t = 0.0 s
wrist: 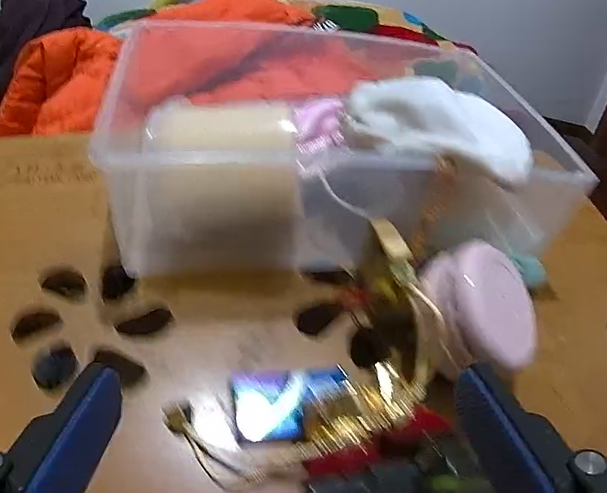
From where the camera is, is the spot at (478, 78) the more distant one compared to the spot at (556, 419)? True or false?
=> True
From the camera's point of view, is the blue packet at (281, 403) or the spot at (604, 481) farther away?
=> blue packet at (281, 403)
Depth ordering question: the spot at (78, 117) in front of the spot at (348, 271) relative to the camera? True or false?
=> False
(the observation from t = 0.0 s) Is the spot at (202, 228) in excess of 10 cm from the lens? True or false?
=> True
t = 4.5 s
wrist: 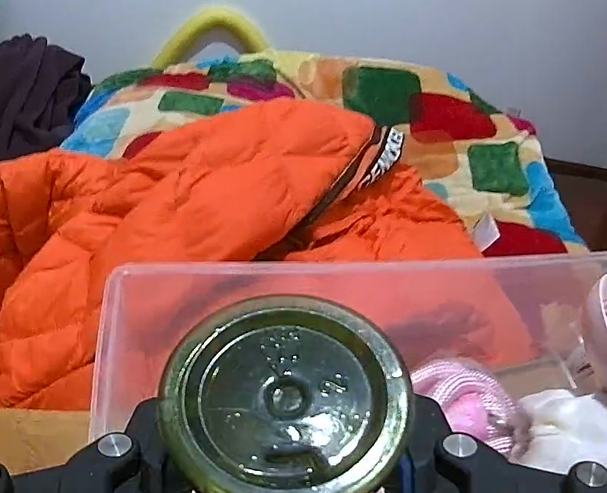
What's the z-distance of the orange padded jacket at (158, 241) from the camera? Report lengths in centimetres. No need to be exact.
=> 24
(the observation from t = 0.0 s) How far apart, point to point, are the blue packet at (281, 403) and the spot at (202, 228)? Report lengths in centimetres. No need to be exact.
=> 8
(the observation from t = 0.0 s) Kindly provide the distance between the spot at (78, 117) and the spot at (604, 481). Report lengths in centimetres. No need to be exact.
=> 39
